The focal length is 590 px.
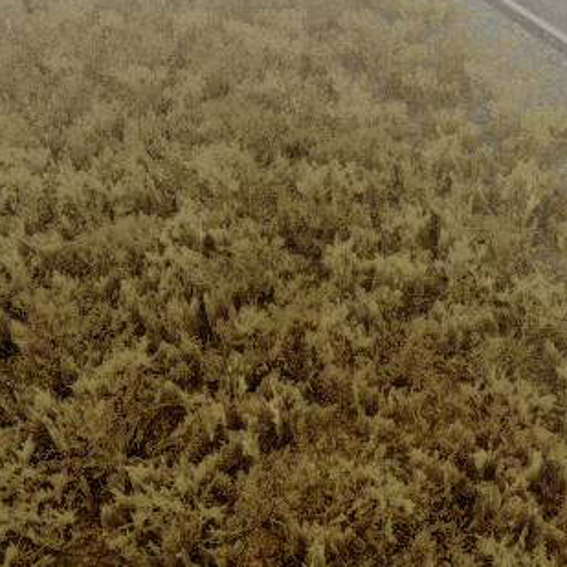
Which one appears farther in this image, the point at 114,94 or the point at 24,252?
the point at 114,94

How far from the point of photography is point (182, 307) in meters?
4.80

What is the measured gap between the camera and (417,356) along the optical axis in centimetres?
431

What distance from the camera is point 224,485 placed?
3.77 metres

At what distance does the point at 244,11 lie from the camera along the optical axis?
10.3 meters

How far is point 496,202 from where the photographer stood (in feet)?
19.3

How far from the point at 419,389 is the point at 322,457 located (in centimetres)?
94

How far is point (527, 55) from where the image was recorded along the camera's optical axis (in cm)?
894

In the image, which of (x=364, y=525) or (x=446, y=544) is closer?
(x=446, y=544)

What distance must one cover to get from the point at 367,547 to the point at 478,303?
2.35 metres

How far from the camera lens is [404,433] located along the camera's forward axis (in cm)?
413

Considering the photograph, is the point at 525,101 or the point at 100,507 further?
the point at 525,101

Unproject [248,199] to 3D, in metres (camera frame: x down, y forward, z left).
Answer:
(-0.87, 6.14, 0.31)

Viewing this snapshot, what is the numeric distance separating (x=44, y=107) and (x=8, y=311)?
11.1ft

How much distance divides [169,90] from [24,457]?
5.09m

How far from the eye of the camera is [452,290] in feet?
16.6

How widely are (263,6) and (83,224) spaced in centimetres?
633

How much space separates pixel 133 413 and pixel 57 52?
6447mm

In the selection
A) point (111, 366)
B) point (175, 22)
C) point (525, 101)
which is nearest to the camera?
point (111, 366)

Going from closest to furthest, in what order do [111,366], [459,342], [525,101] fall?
[111,366]
[459,342]
[525,101]

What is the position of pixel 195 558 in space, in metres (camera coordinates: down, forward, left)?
(1.65, 3.69, 0.49)

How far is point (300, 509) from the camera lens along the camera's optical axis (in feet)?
12.6

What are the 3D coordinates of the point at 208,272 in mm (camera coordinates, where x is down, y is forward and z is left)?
(-92, 5016, 577)
